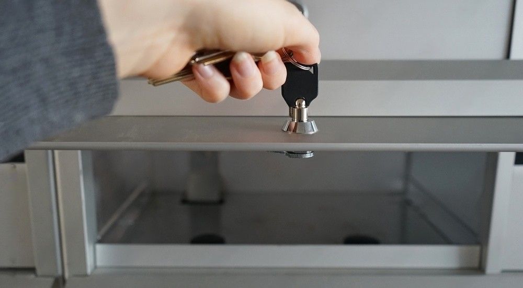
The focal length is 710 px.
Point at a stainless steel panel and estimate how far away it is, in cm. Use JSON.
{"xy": [292, 257], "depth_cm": 57.8}
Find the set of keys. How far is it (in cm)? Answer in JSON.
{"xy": [290, 90], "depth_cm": 46.7}
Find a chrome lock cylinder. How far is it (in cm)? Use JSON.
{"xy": [299, 119], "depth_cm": 46.1}
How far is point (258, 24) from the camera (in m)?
0.407
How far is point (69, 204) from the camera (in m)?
0.553
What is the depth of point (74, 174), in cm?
54.8
